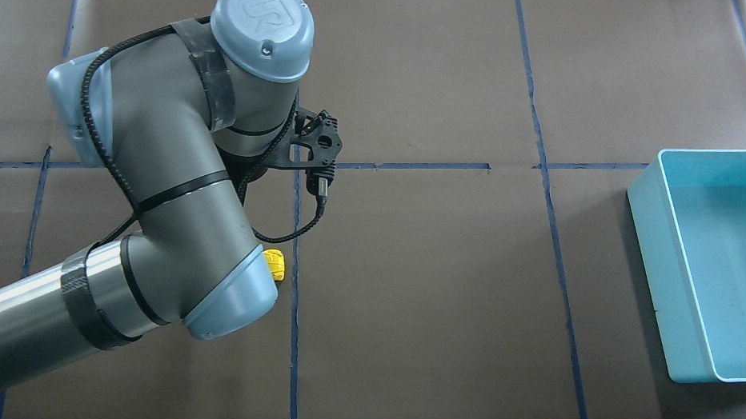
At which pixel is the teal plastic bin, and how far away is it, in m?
(728, 238), 0.853 m
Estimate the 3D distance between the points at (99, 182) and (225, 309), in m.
0.580
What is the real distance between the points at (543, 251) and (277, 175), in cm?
42.6
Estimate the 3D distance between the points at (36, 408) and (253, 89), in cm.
58.5
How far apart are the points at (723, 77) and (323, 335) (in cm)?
83.3
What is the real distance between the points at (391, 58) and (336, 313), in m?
0.462
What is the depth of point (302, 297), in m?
0.821
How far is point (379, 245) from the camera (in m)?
0.853
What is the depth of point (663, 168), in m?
0.800
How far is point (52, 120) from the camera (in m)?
0.927
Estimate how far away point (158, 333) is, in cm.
79.9
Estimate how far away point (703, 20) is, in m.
0.999
